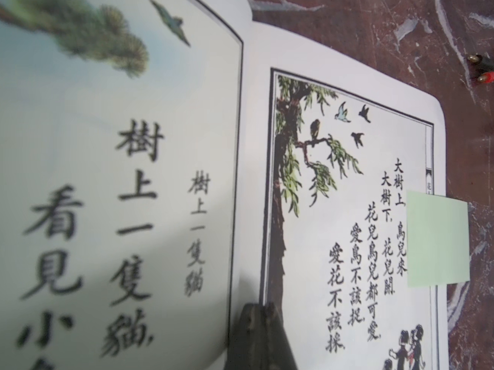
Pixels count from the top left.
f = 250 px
Out of the page located at <70, 52> and the pale green sticky note located at <438, 242>, which is closer to the end effector? Tell me briefly.
closer: the page
